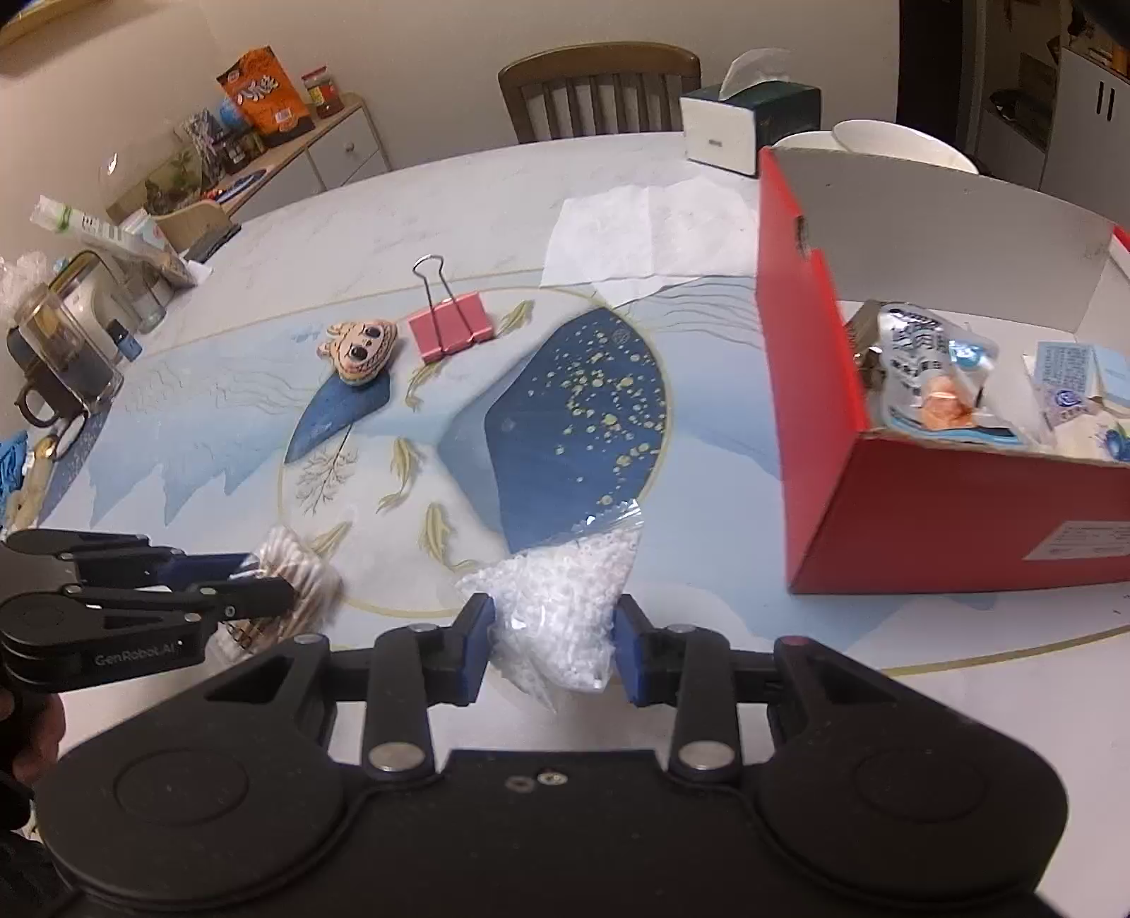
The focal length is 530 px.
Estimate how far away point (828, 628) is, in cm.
19.7
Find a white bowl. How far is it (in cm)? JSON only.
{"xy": [881, 138], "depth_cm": 28.6}
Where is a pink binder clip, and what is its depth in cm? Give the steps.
Pixel: (449, 326)
Endpoints: (410, 316), (469, 293)
Apparent size = sqrt((469 - 410)^2 + (316 - 293)^2) = 63 px
Real size: about 4.2 cm
Distance = focal length * real size / apparent size = 530 * 4.2 / 63 = 35.3 cm
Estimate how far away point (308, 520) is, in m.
0.290
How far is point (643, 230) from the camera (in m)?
0.379
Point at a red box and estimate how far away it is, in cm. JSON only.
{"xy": [884, 511], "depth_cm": 14.4}
